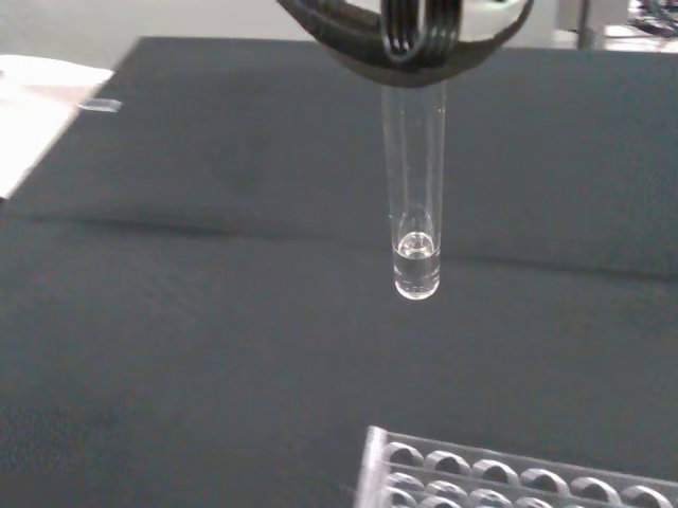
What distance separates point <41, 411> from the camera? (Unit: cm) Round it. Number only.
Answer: 47
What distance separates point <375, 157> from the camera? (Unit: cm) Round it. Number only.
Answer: 64
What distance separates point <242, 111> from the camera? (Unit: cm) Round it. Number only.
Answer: 71
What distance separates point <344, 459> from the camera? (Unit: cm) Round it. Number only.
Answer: 42
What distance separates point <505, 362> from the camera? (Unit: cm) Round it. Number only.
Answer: 46
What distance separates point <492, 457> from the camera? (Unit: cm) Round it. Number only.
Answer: 35
